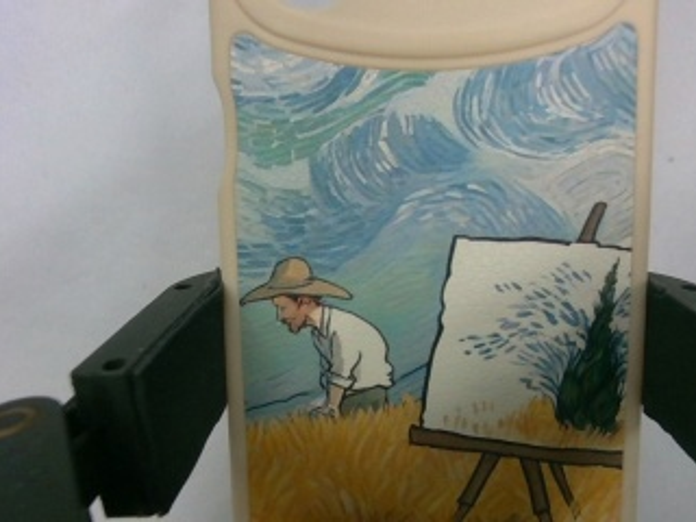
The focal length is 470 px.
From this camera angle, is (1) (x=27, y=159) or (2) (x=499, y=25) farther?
(1) (x=27, y=159)

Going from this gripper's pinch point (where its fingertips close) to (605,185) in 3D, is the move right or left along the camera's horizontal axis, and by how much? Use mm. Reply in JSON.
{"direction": "right", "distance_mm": 22}

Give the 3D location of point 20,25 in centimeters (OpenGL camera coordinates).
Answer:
(-10.8, 7.9, -16.7)

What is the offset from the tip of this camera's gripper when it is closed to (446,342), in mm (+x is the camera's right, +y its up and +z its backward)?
(-3, -6, 34)

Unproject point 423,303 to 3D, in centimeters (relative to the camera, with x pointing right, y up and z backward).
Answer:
(1.3, -0.7, -7.8)

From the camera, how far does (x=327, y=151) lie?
3.08 inches

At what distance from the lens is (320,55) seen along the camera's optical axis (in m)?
0.08

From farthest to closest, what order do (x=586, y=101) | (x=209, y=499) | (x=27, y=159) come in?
(x=27, y=159)
(x=209, y=499)
(x=586, y=101)

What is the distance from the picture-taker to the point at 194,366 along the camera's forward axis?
0.249 feet

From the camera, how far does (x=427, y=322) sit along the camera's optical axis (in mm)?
78

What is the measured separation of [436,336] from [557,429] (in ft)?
0.09

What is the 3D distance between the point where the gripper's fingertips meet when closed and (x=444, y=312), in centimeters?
3.5

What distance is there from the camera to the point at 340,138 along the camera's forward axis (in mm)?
78

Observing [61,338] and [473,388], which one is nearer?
[473,388]

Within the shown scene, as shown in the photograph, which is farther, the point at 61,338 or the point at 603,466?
the point at 61,338

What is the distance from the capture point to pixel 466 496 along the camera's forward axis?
0.08 metres

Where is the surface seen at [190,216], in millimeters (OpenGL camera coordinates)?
(-47, 14, -148)

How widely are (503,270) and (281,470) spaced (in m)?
0.05

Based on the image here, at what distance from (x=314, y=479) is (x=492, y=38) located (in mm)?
80

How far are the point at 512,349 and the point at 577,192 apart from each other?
0.091ft

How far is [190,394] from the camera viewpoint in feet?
0.24

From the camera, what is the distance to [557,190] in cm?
7.4

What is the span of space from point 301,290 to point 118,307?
8.7 cm

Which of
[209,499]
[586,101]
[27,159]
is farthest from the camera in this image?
[27,159]

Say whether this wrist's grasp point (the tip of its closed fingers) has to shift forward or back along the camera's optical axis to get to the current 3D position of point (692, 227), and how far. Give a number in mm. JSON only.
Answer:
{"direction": "forward", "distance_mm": 21}

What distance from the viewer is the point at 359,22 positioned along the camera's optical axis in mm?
76
